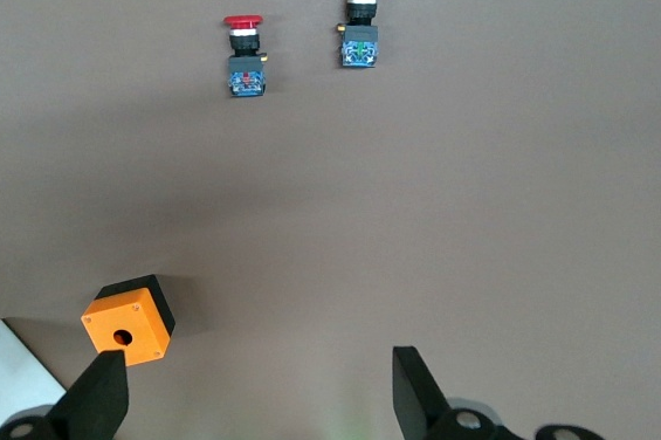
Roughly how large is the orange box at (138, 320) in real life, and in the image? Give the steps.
Actual span ≈ 9.5 cm
Edge pixels: (90, 333), (171, 312)
Span in pixels = sqrt((171 - 90)^2 + (333 - 312)^2) = 84 px
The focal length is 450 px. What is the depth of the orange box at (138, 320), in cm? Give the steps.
Depth = focal length * actual span / span in pixels = 450 * 9.5 / 84 = 50.9 cm
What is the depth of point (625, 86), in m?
0.484
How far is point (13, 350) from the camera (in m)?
0.561
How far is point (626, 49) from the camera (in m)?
0.472
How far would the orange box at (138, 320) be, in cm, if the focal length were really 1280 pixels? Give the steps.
Depth = focal length * actual span / span in pixels = 1280 * 9.5 / 84 = 144.8 cm
